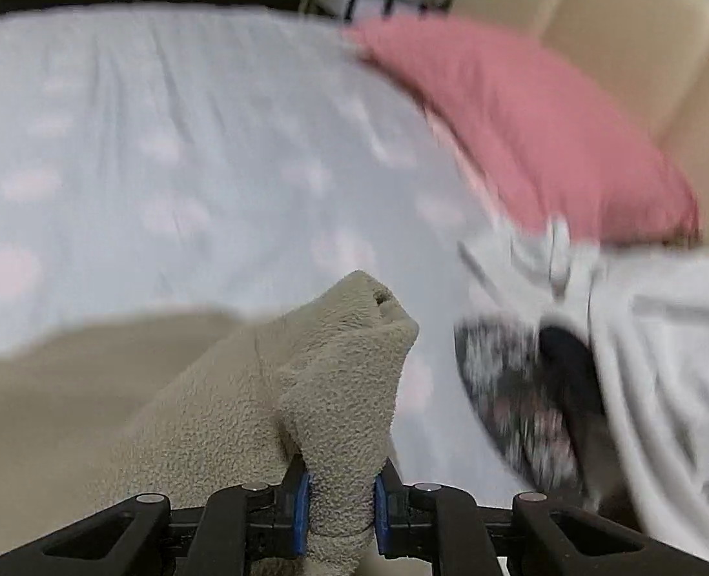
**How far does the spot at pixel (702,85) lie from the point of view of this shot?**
The depth is 0.715 m.

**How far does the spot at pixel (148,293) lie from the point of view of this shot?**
The depth is 0.359 m.

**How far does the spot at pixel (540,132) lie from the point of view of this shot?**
The depth is 0.709 m.

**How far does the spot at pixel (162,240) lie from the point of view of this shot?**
The depth is 0.410 m.

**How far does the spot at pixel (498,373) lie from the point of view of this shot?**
The depth is 0.399 m.

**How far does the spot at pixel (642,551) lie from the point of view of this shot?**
The depth is 0.061 m.

